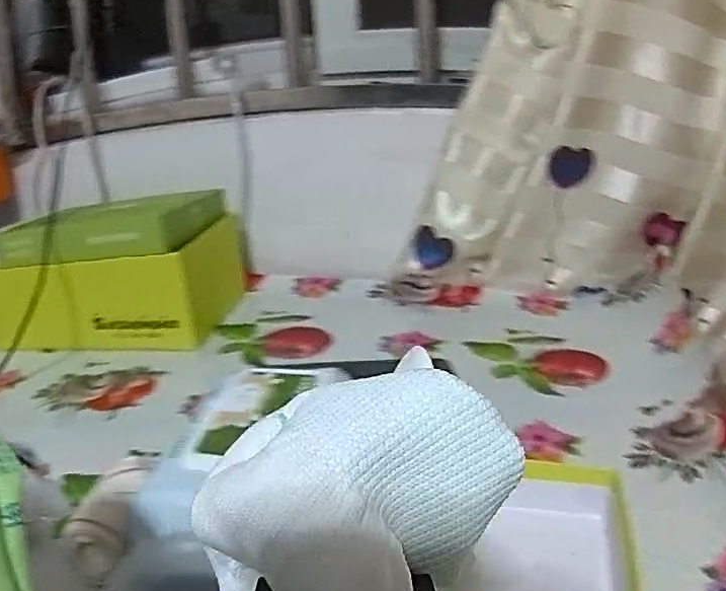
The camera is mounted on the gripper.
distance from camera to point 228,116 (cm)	67
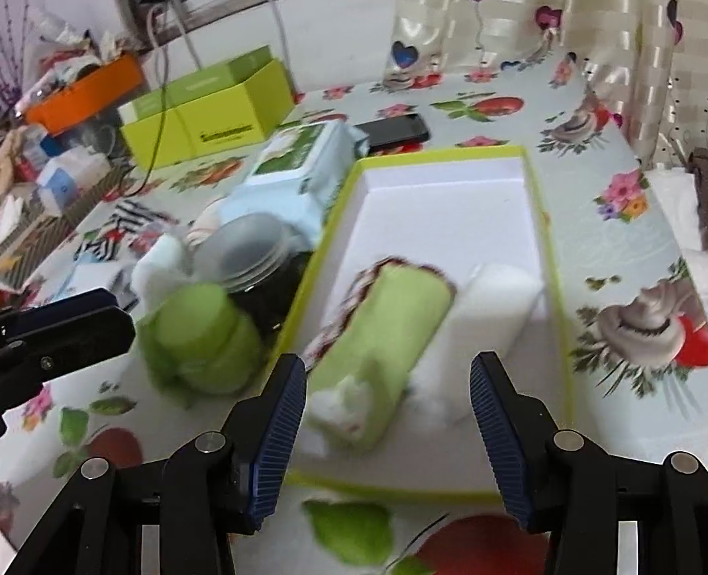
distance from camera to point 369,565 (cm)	16
